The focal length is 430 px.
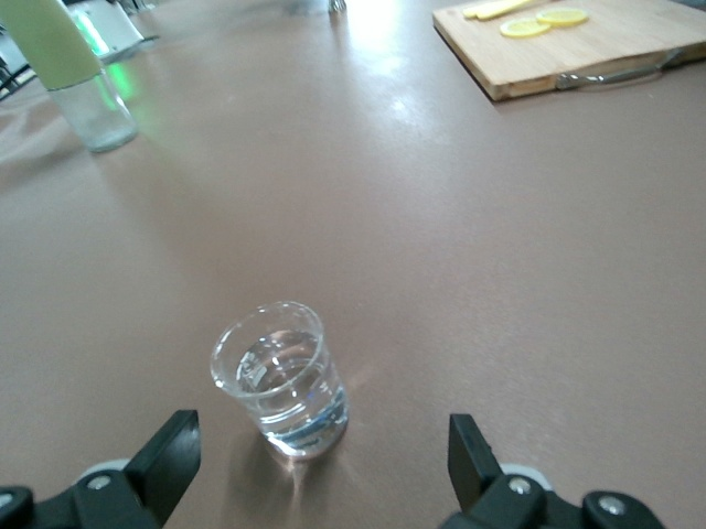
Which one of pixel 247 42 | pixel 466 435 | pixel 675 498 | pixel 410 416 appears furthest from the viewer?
pixel 247 42

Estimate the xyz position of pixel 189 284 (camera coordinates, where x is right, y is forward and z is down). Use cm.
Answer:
(-12.1, 30.9, 1.3)

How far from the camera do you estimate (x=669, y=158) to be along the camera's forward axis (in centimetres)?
30.3

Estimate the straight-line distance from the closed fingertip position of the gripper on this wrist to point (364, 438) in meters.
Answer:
0.043

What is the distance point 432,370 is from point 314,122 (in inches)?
13.68

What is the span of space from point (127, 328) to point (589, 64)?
46.2 cm

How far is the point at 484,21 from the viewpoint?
22.32 inches

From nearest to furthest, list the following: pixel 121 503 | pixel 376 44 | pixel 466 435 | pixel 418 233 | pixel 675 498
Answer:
pixel 121 503
pixel 466 435
pixel 675 498
pixel 418 233
pixel 376 44

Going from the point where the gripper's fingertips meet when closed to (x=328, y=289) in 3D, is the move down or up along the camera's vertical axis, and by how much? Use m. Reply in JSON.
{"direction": "up", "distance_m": 0.045}

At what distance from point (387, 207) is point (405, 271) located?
0.074 metres

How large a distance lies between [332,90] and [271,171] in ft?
0.621

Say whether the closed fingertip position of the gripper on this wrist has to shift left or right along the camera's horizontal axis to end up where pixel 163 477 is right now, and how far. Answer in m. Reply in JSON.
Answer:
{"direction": "left", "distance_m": 0.044}

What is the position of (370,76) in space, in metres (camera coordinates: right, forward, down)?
(0.018, 0.548, -0.245)

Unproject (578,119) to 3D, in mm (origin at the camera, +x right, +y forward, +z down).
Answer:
(193, 367, -127)

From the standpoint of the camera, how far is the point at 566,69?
0.406 meters

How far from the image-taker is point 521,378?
0.203 metres

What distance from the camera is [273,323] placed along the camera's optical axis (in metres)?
0.234

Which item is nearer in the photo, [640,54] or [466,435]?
[466,435]

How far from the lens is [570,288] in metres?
0.236

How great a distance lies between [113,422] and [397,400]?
15.8cm

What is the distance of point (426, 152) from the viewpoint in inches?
14.85

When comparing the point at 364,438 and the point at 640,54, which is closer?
the point at 364,438

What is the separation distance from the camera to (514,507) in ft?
0.314

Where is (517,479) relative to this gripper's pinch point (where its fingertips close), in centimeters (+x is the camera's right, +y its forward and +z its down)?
(5.1, -5.8, -0.7)

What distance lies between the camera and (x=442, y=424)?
195 mm

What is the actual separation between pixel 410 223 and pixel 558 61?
0.266 m

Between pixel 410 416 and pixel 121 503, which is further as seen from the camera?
pixel 410 416
